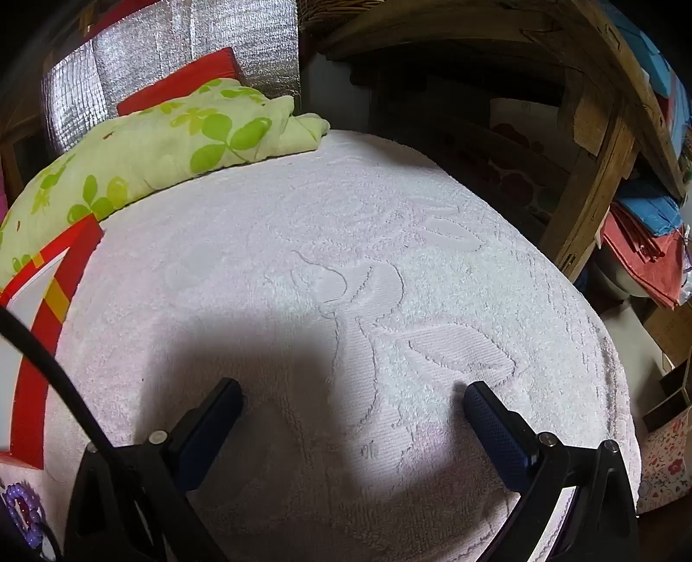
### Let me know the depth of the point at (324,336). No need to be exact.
5 in

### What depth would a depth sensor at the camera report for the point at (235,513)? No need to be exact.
3 in

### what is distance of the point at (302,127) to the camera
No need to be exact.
11 in

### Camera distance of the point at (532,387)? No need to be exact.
4 in

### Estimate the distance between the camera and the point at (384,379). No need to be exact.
4 in

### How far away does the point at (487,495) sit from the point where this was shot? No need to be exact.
3 in

